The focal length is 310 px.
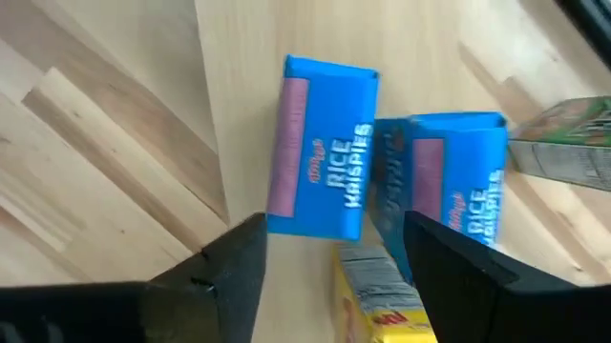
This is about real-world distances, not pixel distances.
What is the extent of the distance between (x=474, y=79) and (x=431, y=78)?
7.4 centimetres

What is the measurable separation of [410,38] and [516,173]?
0.178 meters

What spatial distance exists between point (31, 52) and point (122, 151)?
111mm

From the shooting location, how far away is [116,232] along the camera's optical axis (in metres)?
0.295

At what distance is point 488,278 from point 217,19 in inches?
9.50

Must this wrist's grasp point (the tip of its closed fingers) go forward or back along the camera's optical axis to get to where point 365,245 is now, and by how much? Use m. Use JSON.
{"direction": "forward", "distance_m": 0.140}

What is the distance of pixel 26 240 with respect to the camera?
291 millimetres

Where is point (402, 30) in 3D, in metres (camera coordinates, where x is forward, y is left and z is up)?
(0.239, -0.070, 0.110)

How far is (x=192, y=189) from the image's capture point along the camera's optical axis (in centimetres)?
29.3

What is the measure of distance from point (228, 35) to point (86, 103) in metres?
0.153

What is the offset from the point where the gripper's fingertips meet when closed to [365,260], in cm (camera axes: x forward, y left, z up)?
(11.0, -2.7, -4.4)

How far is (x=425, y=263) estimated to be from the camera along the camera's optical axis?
8.9 cm

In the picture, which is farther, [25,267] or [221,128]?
[25,267]

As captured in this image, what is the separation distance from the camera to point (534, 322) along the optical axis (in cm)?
5.2

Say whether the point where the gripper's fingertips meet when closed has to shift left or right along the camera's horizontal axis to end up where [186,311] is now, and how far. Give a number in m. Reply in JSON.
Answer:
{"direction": "left", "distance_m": 0.031}

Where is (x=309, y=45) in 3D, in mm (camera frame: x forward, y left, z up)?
(237, 2, 98)

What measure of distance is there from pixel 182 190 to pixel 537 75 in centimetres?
35.5

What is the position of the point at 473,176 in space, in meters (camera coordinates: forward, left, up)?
(0.122, -0.064, -0.002)

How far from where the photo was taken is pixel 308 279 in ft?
0.862

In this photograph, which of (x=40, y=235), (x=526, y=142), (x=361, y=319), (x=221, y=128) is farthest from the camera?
(x=40, y=235)

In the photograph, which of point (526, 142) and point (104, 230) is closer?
point (526, 142)

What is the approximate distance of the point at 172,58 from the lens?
27.5cm

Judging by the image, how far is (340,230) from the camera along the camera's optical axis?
0.406 ft

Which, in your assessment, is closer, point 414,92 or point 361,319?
point 361,319

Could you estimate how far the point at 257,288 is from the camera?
0.288ft

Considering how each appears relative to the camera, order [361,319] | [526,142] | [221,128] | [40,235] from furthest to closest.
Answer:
[40,235]
[526,142]
[221,128]
[361,319]

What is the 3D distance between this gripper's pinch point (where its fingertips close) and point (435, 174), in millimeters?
45
